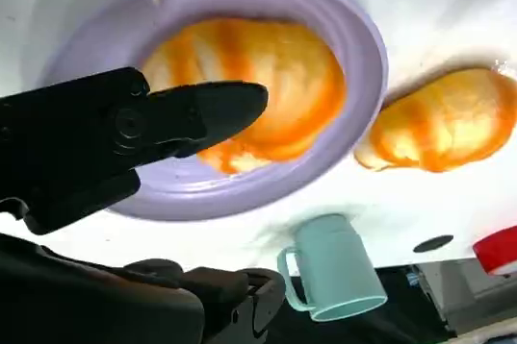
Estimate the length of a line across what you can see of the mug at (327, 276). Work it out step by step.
Actual size ≈ 11.1 cm
Edge pixels: (303, 224), (346, 317)
Size in the image = √((346 - 303)² + (317 - 224)²) = 102 px
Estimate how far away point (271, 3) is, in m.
0.169
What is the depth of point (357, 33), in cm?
17.7
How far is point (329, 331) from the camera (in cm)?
85.0
